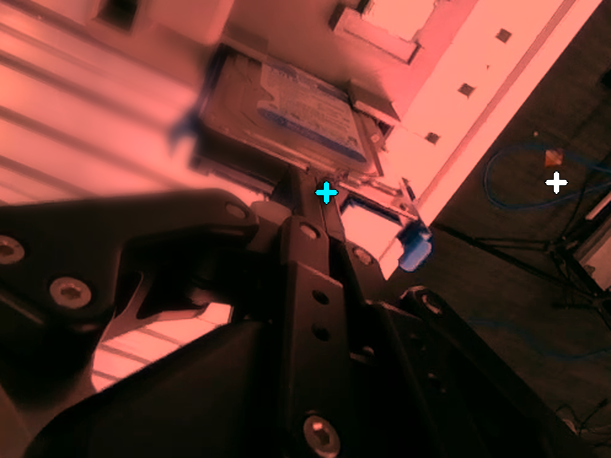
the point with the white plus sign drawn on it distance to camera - 133 cm
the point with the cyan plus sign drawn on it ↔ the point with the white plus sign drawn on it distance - 134 cm
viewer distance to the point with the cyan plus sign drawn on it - 16 cm
